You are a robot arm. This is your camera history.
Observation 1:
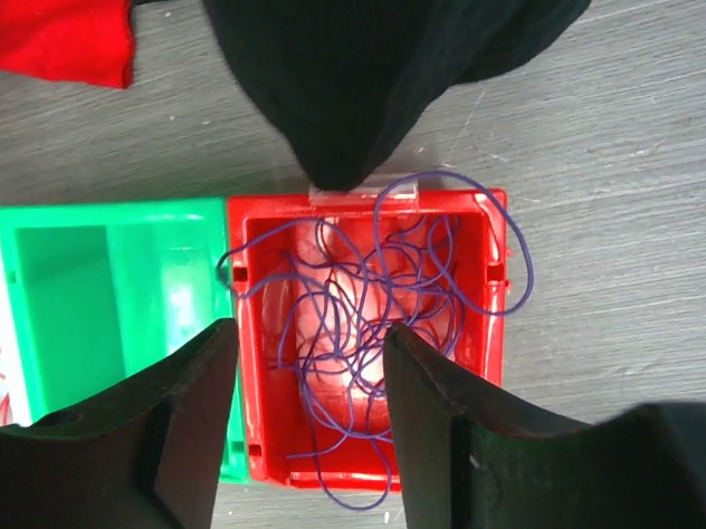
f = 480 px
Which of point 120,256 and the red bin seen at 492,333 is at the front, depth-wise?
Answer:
the red bin seen at 492,333
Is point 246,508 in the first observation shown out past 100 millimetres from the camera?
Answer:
yes
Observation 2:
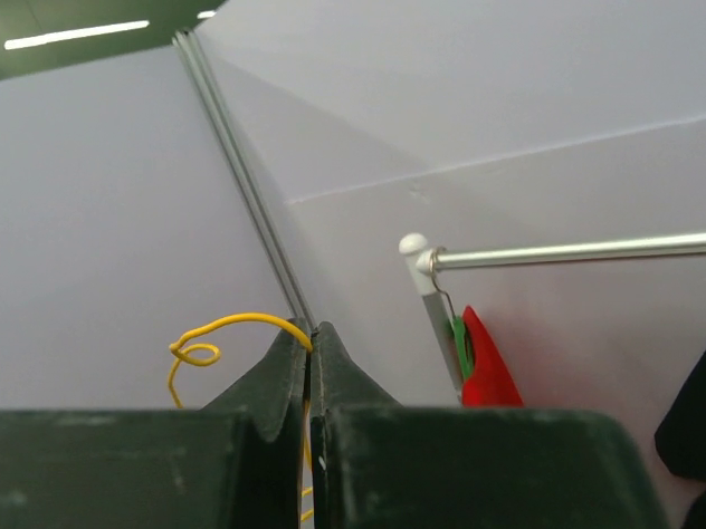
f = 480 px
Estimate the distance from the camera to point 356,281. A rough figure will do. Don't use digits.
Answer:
eight hundred seventy-seven millimetres
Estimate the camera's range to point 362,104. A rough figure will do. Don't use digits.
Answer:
seven hundred nine millimetres
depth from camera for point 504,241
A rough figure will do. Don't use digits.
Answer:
six hundred fifty-nine millimetres
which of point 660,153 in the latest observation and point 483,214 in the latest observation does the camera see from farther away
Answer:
point 483,214 in the latest observation
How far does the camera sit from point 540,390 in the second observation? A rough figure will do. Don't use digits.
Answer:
seven hundred thirty-four millimetres
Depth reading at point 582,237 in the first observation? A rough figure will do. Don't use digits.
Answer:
two hundred seventy-seven millimetres
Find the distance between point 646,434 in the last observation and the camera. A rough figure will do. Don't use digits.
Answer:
six hundred fifty-three millimetres
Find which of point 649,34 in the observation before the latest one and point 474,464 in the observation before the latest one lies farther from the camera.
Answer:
point 649,34 in the observation before the latest one
